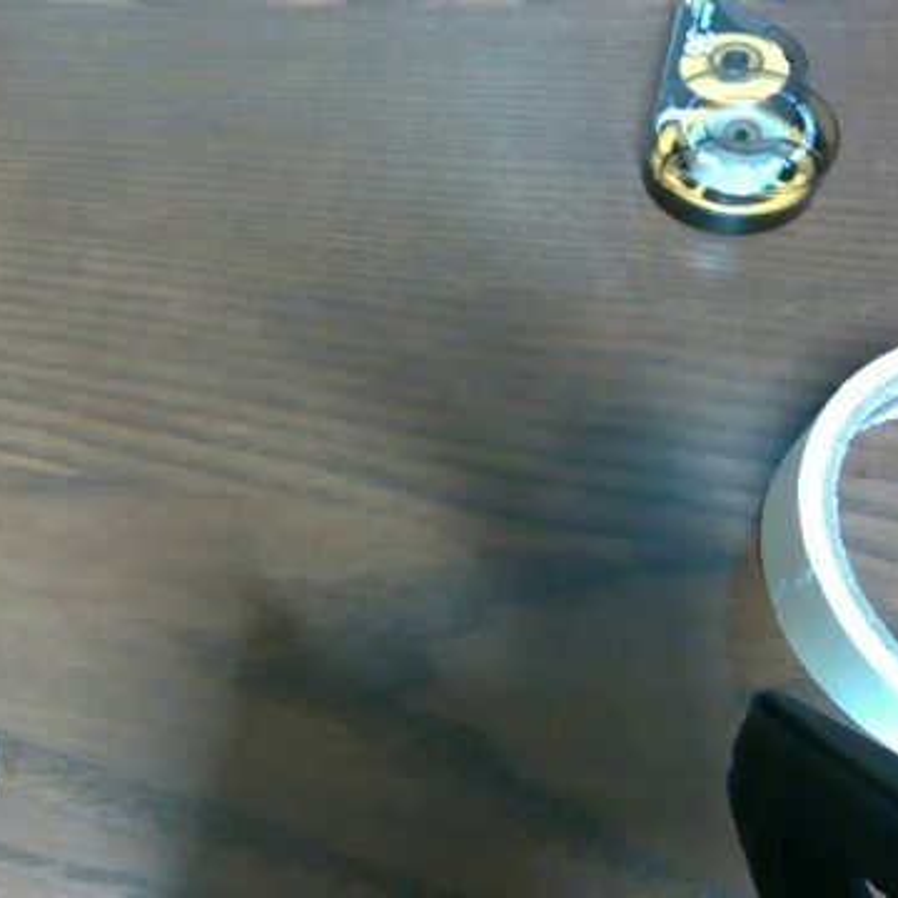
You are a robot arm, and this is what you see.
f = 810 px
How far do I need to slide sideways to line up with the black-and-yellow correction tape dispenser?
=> right: 10.3 centimeters
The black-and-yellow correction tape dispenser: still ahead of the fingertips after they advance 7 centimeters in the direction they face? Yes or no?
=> yes
